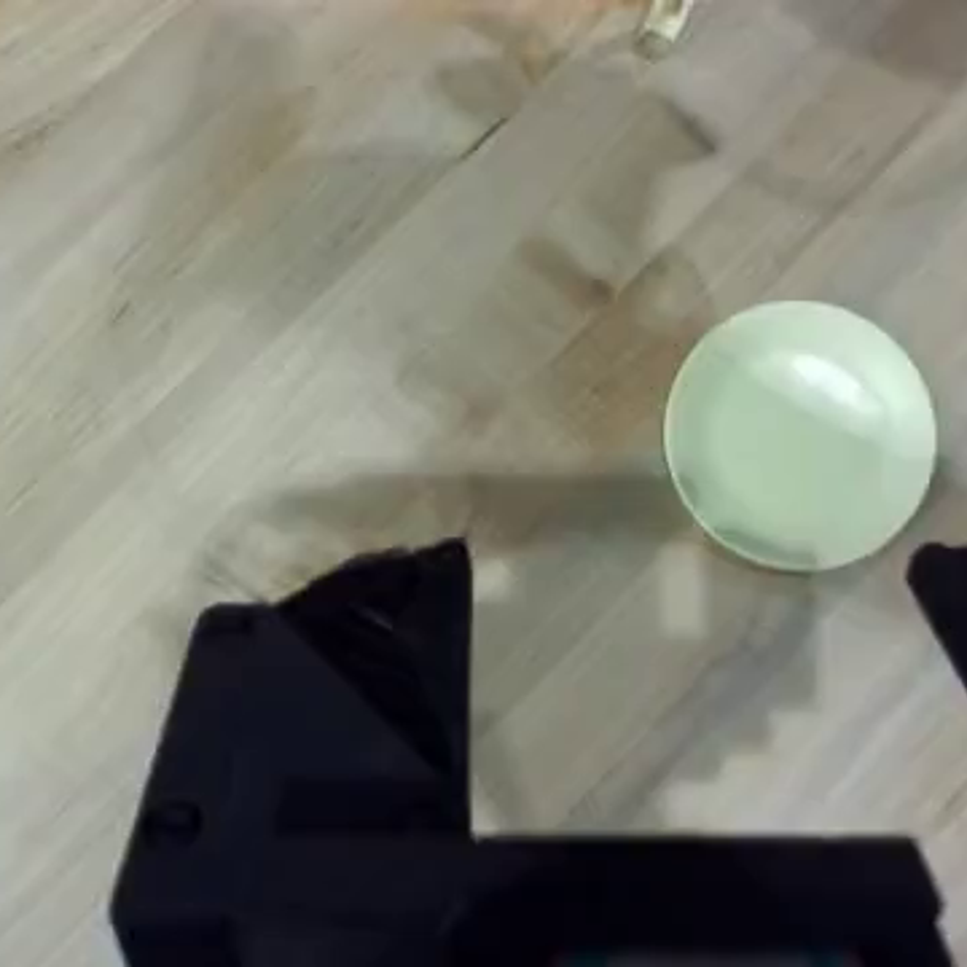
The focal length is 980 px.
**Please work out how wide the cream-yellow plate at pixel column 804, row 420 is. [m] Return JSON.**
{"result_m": 0.115}

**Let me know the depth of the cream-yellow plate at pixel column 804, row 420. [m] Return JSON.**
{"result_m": 0.416}

